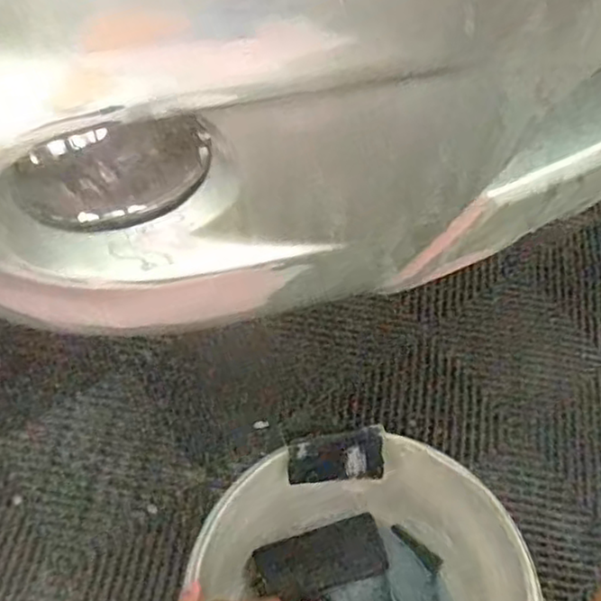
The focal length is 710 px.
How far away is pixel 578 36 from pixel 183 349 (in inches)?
30.34

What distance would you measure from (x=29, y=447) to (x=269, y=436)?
1.060 feet

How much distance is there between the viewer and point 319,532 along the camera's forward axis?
2.620 feet

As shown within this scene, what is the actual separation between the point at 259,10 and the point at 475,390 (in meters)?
0.82

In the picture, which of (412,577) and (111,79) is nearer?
(111,79)

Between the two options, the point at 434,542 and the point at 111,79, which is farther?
the point at 434,542

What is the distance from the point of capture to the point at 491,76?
1.216 feet

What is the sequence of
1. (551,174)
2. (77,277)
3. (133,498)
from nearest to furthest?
(77,277), (551,174), (133,498)

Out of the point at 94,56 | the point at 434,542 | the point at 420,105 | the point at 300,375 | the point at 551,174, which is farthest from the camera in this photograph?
the point at 300,375

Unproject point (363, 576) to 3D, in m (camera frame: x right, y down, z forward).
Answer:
(0.070, 0.304, 0.771)

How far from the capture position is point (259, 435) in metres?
0.98

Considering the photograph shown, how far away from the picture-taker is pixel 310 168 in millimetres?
405

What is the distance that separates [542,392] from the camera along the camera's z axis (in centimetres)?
104.0

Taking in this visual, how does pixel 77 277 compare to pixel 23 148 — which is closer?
pixel 23 148

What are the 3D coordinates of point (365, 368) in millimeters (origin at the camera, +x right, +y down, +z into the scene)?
(95, 101, 1035)

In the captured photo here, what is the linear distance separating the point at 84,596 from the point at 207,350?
0.36 meters

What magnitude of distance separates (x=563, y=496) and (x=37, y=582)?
69.9cm

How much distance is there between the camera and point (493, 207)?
0.49m

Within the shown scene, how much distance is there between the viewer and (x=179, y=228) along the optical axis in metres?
0.43

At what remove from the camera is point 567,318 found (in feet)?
3.65

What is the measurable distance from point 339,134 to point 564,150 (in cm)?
21.7

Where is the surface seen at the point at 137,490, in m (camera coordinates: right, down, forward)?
(-0.215, 0.251, 0.934)

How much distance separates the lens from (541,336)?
3.589ft
